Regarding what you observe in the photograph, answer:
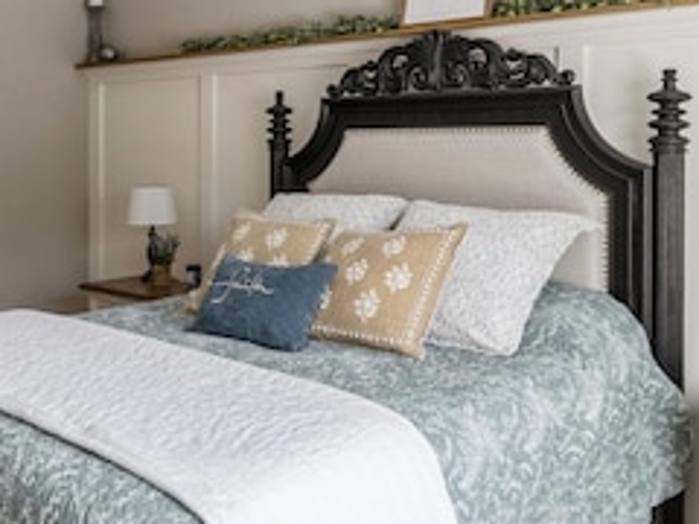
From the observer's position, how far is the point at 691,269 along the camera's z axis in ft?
10.6

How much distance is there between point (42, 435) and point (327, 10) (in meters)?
2.76

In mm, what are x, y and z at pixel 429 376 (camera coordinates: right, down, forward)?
(186, 287, 2405)

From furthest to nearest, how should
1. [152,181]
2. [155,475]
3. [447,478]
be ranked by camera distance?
[152,181] → [447,478] → [155,475]

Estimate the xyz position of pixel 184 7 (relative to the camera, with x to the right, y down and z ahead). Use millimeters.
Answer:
(-878, -1357, 4523)

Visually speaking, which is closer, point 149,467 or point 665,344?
point 149,467

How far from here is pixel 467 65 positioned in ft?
11.2

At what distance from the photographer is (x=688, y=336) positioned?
3272mm

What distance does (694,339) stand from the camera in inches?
128

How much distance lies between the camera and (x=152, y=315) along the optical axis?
303cm

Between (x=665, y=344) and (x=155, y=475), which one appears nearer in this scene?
(x=155, y=475)

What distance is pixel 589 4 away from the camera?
325 centimetres

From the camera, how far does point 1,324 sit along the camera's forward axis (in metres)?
2.57

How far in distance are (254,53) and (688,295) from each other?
2096 mm

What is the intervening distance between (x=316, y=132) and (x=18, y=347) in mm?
1865

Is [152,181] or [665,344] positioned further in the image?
[152,181]

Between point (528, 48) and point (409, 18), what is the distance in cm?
56

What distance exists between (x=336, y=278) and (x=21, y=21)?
2.78m

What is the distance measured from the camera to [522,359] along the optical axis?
8.56 ft

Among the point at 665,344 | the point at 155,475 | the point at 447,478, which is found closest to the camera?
the point at 155,475

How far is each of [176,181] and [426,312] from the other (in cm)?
225

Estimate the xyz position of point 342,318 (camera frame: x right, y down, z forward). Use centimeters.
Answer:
(-4, 16, 275)

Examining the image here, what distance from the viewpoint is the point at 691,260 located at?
127 inches
